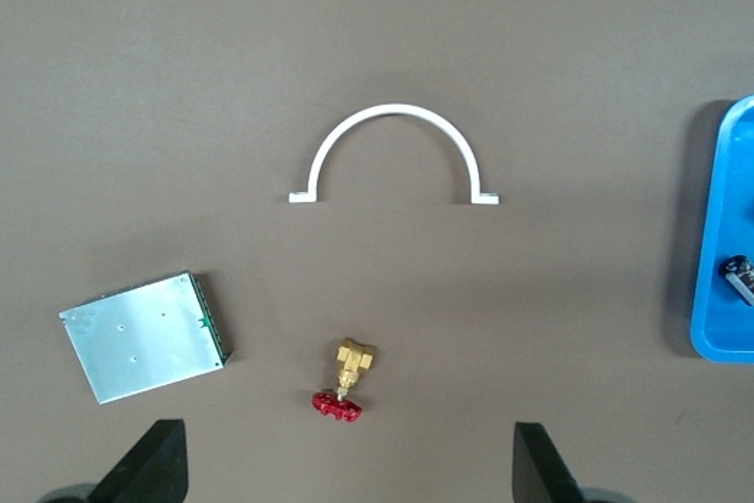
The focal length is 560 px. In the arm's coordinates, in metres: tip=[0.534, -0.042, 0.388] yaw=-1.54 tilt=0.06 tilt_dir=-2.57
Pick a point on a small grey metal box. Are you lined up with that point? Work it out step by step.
Small grey metal box: pixel (142, 337)
Going straight down, the gripper lands at: (361, 249)
Offset right in the image ≈ -0.209 m
Offset up in the image ≈ -0.075 m
Image right, in the arm's axes = (cos(yaw), sin(yaw)) = (cos(-1.54), sin(-1.54)) = (0.031, -1.000)
Image up, in the arm's axes = (-sin(yaw), cos(yaw)) = (1.000, 0.031)
Move = offset right · image right + offset up · image up = -0.209 · (0.031, -1.000) + (-0.075) · (1.000, 0.031) = (-0.081, 0.207) m
Goal = tip + move = (0.534, -0.042) + (-0.081, 0.207) = (0.453, 0.165) m
Length of the move = √((-0.081)² + 0.207²) = 0.222 m
Lined up (within 0.02 m)? 0.222 ≥ 0.02, so no
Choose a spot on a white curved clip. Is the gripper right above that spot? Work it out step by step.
White curved clip: pixel (394, 108)
Going straight down, the gripper lands at: (361, 249)
Offset right in the image ≈ 0.034 m
Offset up in the image ≈ 0.135 m
Image right, in the arm's axes = (cos(yaw), sin(yaw)) = (cos(-1.54), sin(-1.54)) = (0.031, -1.000)
Image up, in the arm's axes = (-sin(yaw), cos(yaw)) = (1.000, 0.031)
Move = offset right · image right + offset up · image up = 0.034 · (0.031, -1.000) + 0.135 · (1.000, 0.031) = (0.136, -0.030) m
Goal = tip + move = (0.534, -0.042) + (0.136, -0.030) = (0.670, -0.072) m
Length of the move = √(0.136² + (-0.030)²) = 0.139 m
Lined up (within 0.02 m)? 0.139 ≥ 0.02, so no
